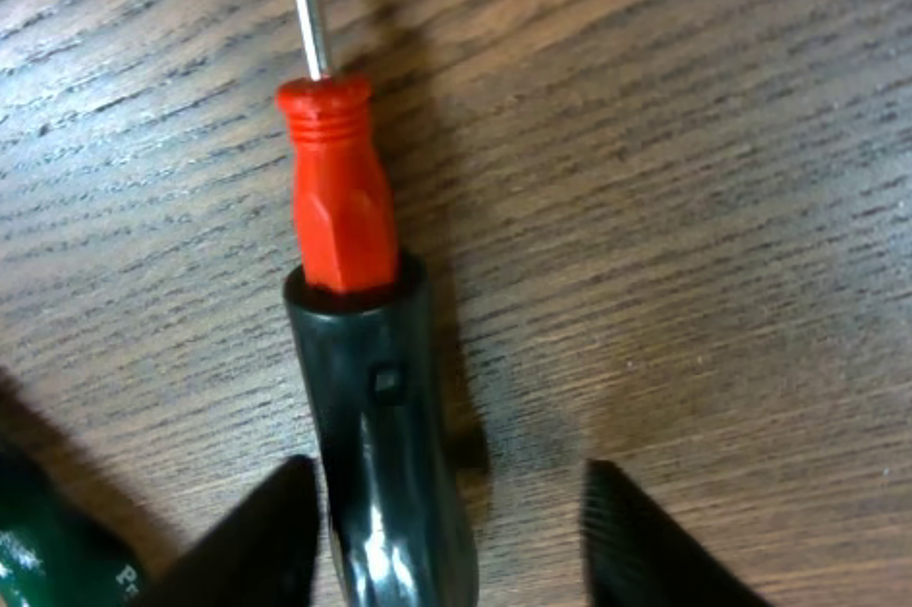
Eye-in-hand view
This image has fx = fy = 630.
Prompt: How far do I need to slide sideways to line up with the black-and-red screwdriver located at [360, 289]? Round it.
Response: 1 centimetre to the left

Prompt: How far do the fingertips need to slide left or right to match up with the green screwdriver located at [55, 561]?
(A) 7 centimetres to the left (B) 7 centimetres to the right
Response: (A) 7 centimetres to the left

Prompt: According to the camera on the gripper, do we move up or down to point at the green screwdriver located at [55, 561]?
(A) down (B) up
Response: (A) down

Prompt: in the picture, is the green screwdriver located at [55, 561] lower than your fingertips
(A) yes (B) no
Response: (A) yes

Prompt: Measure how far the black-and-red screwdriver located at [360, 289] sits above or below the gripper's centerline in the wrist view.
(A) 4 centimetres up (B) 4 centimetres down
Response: (A) 4 centimetres up

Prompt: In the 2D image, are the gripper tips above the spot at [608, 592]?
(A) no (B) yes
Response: (B) yes

